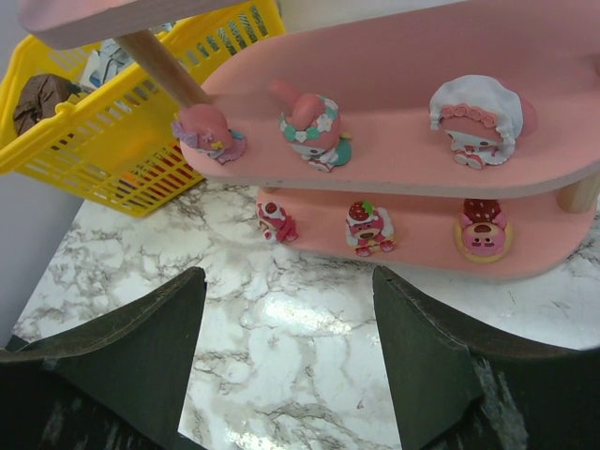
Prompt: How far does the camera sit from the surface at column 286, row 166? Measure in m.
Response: approximately 0.308 meters

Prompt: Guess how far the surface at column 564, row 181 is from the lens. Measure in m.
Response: approximately 0.217 meters

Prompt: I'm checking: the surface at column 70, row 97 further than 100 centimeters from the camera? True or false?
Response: false

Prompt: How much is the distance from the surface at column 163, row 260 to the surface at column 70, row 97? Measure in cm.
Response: approximately 27.1 centimeters

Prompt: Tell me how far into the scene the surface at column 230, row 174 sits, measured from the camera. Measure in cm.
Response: approximately 33.4 centimeters

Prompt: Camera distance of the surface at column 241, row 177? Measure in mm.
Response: approximately 329 millimeters

